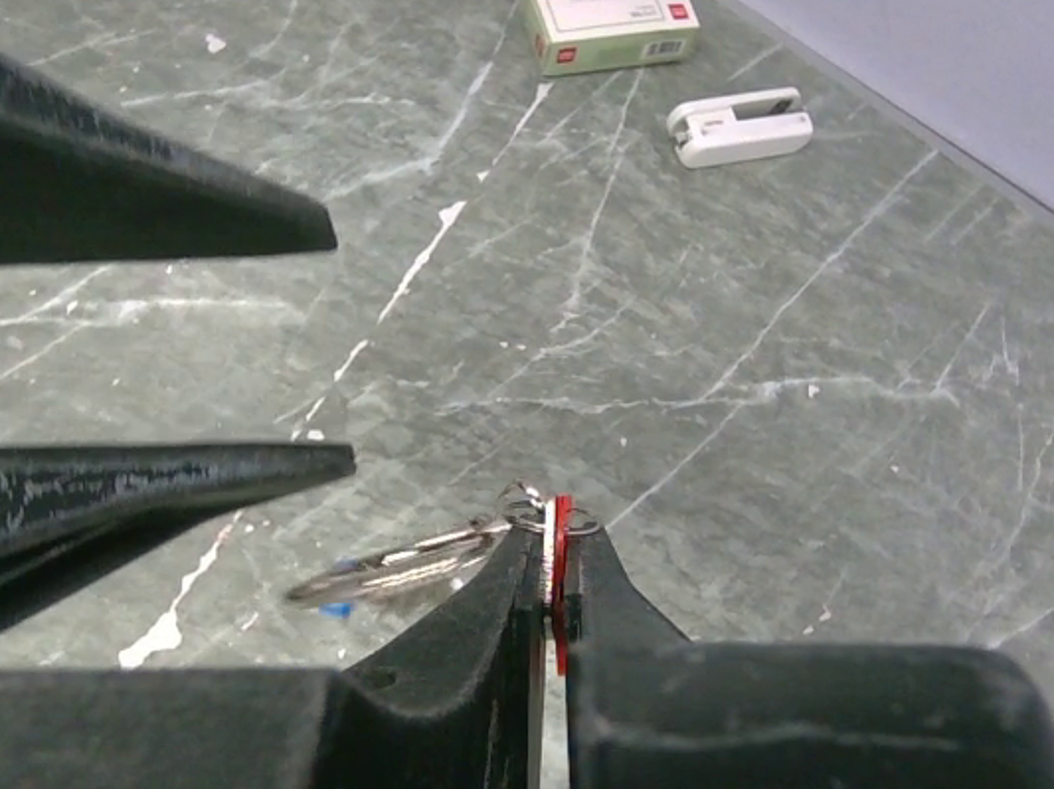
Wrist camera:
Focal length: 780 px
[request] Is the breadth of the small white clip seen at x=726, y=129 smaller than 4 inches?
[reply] Yes.
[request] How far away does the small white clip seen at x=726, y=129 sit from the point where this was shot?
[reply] About 52.6 centimeters.
